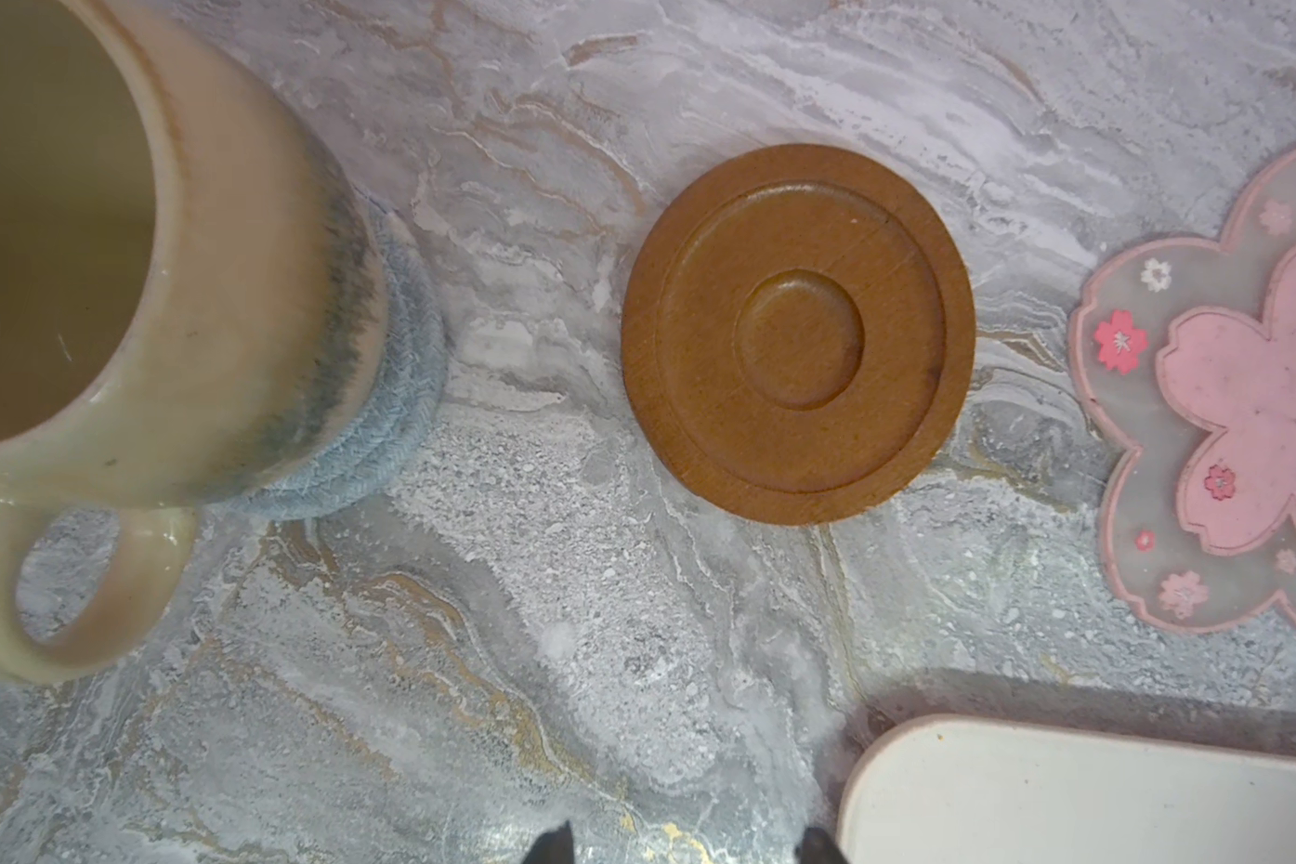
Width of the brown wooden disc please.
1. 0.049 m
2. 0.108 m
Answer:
2.
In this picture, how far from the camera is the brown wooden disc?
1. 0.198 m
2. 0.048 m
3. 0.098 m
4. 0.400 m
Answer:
1.
